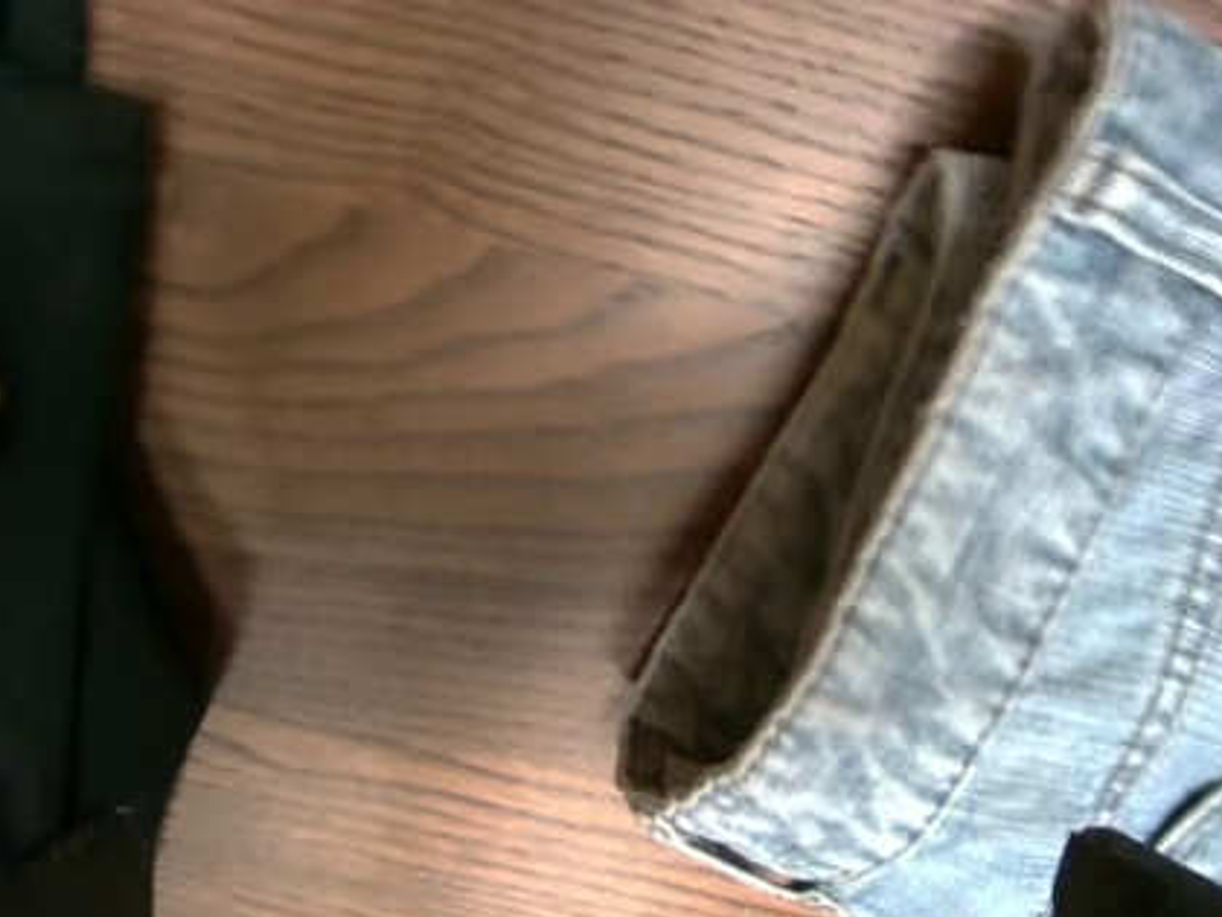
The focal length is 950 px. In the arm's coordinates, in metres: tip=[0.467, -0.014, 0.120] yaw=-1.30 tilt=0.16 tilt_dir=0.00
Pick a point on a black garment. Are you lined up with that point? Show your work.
Black garment: pixel (7, 714)
Spot straight below the gripper: (582, 508)
Offset right in the image ≈ -0.121 m
Offset up in the image ≈ -0.036 m
Image right, in the arm's axes = (cos(yaw), sin(yaw)) = (cos(-1.30), sin(-1.30)) = (0.267, -0.964)
Image up, in the arm's axes = (-sin(yaw), cos(yaw)) = (0.964, 0.267)
Move = offset right · image right + offset up · image up = -0.121 · (0.267, -0.964) + (-0.036) · (0.964, 0.267) = (-0.067, 0.107) m
New position = tip + move = (0.467, -0.014) + (-0.067, 0.107) = (0.400, 0.093) m
Distance to move = √((-0.067)² + 0.107²) = 0.126 m
Lined up (within 0.02 m)? 0.126 ≥ 0.02, so no
